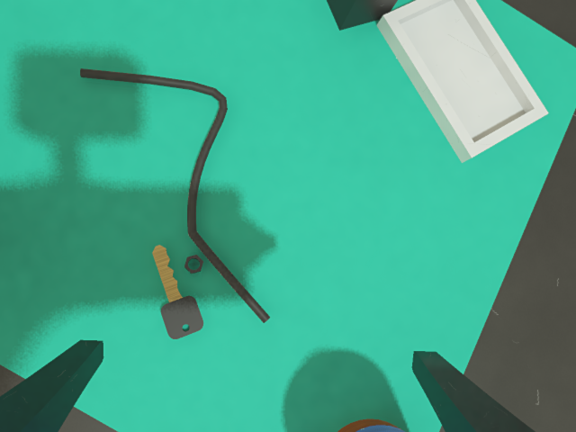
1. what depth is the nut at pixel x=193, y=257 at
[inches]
Roughly 10.3 inches.
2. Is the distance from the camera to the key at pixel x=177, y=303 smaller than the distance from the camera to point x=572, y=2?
yes
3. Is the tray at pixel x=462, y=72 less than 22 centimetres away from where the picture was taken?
no
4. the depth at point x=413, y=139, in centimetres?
About 31.1 centimetres.
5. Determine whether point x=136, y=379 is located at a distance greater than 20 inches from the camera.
no
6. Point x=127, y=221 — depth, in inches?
Point x=127, y=221 sits about 10.4 inches away.
